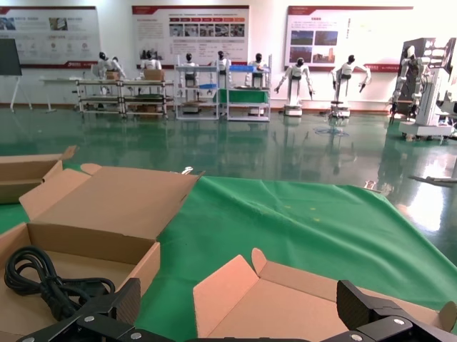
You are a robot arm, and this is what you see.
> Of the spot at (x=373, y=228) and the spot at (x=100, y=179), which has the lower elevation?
the spot at (x=373, y=228)
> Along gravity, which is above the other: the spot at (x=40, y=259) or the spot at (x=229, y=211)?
the spot at (x=40, y=259)
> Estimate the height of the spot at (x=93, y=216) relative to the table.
approximately 5.5 centimetres
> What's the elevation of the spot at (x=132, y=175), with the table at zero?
approximately 6.8 centimetres
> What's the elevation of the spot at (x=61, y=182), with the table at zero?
approximately 7.9 centimetres
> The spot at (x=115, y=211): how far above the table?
approximately 5.7 centimetres
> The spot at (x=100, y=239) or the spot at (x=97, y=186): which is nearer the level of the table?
the spot at (x=100, y=239)
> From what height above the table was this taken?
approximately 29.7 centimetres
